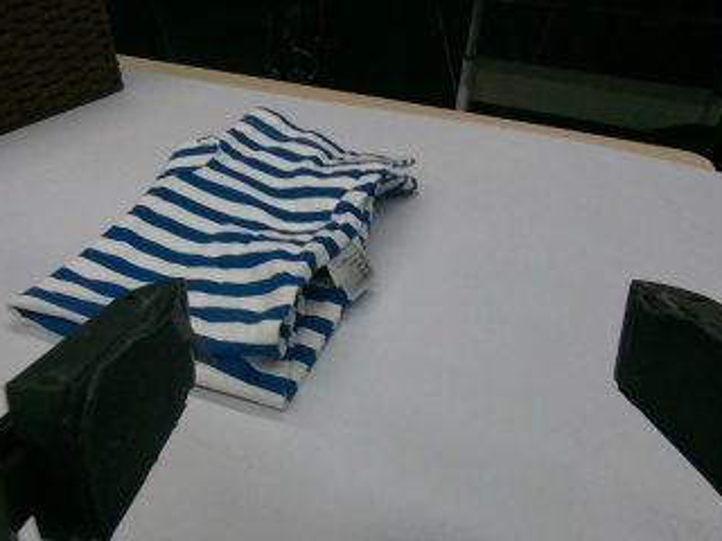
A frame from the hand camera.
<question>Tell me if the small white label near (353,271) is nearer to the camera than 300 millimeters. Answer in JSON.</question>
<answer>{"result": true}</answer>
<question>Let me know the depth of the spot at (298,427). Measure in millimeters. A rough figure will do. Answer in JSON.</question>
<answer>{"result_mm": 198}</answer>
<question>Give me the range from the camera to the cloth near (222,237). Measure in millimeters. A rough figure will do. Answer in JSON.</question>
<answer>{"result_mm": 269}</answer>
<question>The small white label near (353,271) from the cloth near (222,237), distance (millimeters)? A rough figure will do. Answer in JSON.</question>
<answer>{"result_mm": 77}</answer>
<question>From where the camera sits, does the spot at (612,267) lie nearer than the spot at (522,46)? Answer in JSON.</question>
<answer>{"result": true}</answer>
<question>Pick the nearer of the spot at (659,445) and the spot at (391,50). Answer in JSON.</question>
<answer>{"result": "spot at (659,445)"}</answer>
